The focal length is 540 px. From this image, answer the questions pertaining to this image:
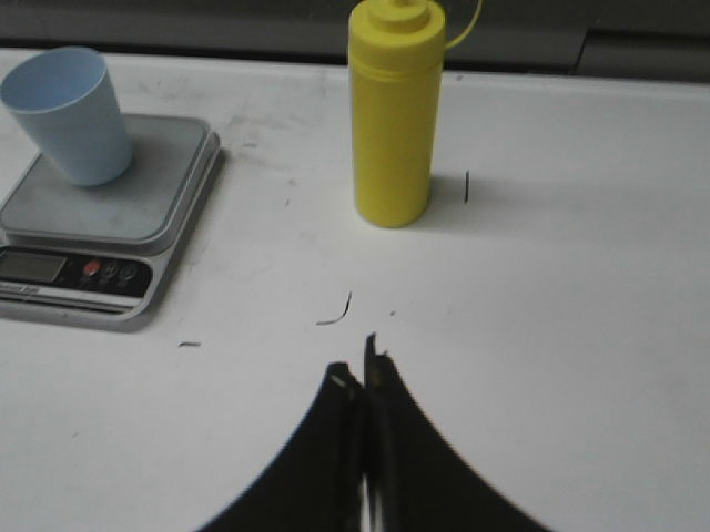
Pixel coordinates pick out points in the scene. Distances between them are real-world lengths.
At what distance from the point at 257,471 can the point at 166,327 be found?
0.131 meters

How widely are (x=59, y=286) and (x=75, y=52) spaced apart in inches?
6.98

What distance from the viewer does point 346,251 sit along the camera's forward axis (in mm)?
451

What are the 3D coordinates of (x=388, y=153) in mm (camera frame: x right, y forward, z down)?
(27, 399, -73)

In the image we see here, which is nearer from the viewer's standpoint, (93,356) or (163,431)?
(163,431)

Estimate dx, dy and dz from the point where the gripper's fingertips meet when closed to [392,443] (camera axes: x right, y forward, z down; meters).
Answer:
(0.003, -0.037, -0.004)

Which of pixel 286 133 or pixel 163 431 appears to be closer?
pixel 163 431

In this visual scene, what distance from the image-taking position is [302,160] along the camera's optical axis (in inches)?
20.47

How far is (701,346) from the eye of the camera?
1.266ft

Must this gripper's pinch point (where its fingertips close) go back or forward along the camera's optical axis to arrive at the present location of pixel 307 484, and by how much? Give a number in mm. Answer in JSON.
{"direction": "back", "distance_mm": 46}

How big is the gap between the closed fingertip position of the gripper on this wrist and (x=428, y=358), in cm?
28.0

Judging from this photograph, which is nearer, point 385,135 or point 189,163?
point 385,135

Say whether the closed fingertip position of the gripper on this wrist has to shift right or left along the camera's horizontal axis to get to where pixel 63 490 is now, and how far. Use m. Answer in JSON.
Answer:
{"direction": "left", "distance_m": 0.180}

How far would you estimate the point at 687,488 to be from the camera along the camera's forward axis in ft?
1.073

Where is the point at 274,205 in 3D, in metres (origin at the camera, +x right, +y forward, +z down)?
(-0.068, 0.484, -0.042)

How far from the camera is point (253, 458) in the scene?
1.144 ft

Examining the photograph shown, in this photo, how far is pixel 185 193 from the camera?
447 millimetres

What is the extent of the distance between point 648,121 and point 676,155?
0.049m

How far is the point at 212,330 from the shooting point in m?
0.407

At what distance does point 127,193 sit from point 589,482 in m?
0.390

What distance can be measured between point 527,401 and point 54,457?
1.012 feet

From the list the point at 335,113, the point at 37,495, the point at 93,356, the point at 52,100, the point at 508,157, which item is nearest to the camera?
the point at 37,495

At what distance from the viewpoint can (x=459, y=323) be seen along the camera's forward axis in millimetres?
406

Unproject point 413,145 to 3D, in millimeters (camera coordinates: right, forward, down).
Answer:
(45, 397, -78)

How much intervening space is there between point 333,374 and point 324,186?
0.403m

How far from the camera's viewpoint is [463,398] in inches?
14.52

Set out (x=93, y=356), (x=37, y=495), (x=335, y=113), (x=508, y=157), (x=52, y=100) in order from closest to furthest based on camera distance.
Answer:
1. (x=37, y=495)
2. (x=93, y=356)
3. (x=52, y=100)
4. (x=508, y=157)
5. (x=335, y=113)
